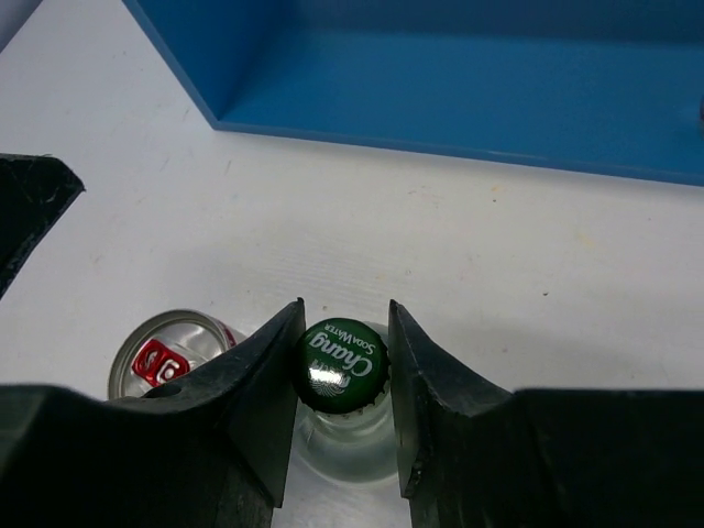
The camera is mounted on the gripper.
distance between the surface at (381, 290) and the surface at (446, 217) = 73mm
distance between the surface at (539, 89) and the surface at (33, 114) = 501mm
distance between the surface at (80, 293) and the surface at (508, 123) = 366mm
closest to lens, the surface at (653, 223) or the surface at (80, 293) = the surface at (653, 223)
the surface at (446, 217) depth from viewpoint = 316mm
